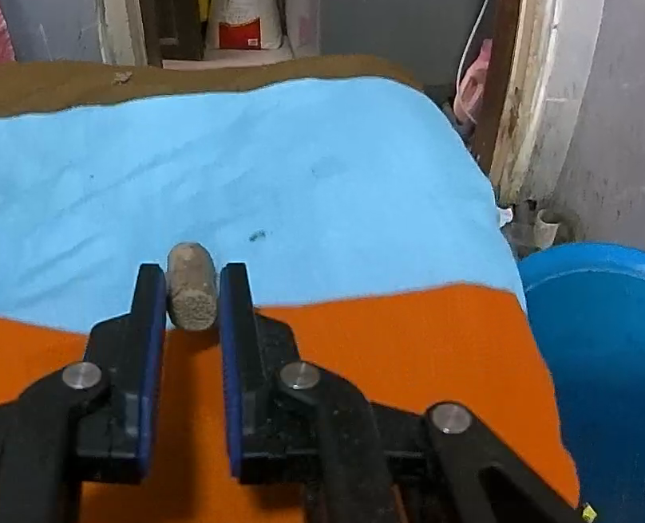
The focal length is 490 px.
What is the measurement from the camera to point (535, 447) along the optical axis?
10.8 centimetres

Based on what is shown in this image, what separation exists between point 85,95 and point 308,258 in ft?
0.61

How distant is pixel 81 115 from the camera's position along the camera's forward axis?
0.23 m

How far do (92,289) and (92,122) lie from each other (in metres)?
0.12

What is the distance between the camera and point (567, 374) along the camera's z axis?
38.3cm

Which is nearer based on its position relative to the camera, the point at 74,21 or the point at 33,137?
the point at 33,137

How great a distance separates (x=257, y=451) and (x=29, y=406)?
0.118 ft

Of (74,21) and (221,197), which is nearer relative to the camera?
(221,197)

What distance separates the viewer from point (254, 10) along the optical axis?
56.04 inches

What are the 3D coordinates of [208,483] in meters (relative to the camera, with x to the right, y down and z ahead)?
(-0.023, 0.053, 0.105)

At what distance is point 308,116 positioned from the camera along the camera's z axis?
0.21 m

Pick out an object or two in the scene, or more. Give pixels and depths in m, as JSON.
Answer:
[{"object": "short brown stub", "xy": [191, 304], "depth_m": 0.113}]

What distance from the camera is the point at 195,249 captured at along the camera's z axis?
0.416ft

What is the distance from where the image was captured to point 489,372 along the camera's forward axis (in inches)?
4.71

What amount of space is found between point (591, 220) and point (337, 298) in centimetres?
85.3

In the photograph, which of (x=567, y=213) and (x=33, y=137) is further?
(x=567, y=213)

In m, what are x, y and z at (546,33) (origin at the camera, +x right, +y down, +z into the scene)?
(0.410, -0.353, 0.719)

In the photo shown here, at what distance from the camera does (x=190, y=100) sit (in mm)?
235
